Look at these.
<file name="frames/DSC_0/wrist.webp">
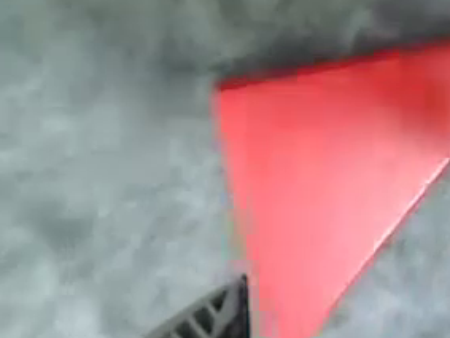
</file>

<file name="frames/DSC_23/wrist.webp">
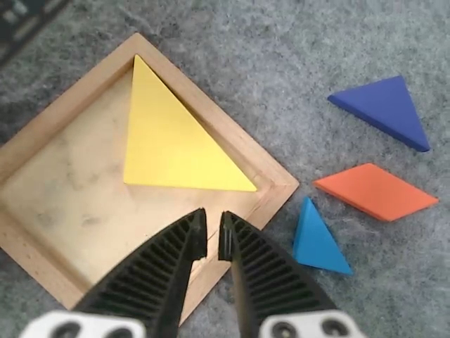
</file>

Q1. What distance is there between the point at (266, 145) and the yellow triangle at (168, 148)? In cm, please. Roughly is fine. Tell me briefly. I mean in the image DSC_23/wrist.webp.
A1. Close to 6 cm.

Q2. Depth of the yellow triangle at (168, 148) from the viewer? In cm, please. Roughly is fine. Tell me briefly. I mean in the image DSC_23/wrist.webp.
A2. It's 16 cm away.

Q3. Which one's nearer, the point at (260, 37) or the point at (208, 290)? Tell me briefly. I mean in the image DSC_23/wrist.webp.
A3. The point at (208, 290) is closer to the camera.

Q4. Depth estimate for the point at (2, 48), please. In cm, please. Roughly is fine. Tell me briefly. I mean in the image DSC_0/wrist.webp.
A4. I'd estimate 15 cm.

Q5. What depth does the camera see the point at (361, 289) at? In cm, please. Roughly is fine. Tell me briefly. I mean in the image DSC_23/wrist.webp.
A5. Roughly 18 cm from the viewpoint.

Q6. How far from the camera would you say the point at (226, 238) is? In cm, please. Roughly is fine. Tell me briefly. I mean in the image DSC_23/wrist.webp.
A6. Somewhere near 12 cm.

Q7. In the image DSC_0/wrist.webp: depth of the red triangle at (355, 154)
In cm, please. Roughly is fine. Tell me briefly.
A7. Looks like 15 cm.

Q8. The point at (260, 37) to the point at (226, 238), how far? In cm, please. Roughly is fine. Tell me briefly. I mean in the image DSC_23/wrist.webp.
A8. It comes to 13 cm.

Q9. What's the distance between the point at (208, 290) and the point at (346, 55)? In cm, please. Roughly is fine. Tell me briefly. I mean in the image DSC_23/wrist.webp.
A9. 16 cm or so.

